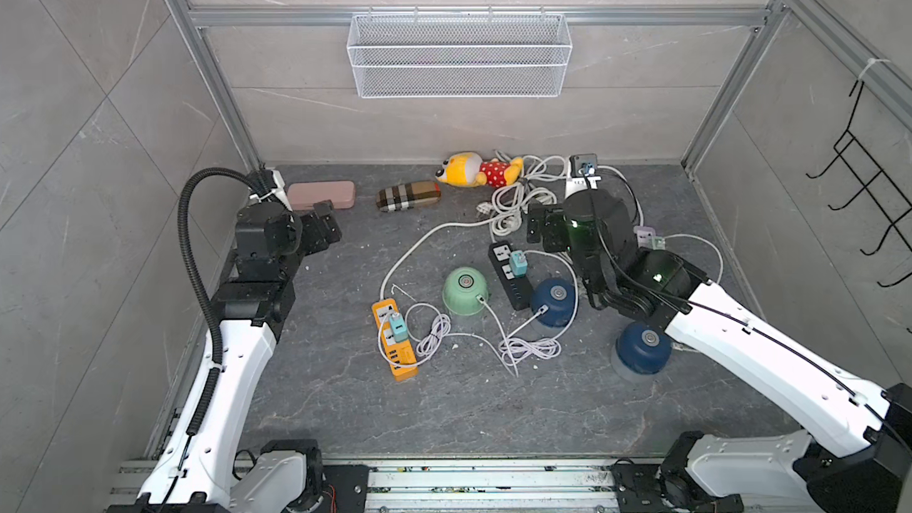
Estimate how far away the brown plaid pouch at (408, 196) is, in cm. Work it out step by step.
Endpoints: (376, 203), (440, 190)
Physical span ~ 16.1 cm
Span in the image = sqrt((440 - 376)**2 + (203 - 190)**2) = 65 px
Focal length ~ 460 px
Depth = focal length * physical span / span in the image = 460 * 16.1 / 65 = 113.9 cm
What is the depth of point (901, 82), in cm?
67.9
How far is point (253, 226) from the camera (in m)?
0.549
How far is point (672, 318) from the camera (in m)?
0.482
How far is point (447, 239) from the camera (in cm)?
107.9
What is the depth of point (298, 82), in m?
1.082
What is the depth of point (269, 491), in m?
0.541
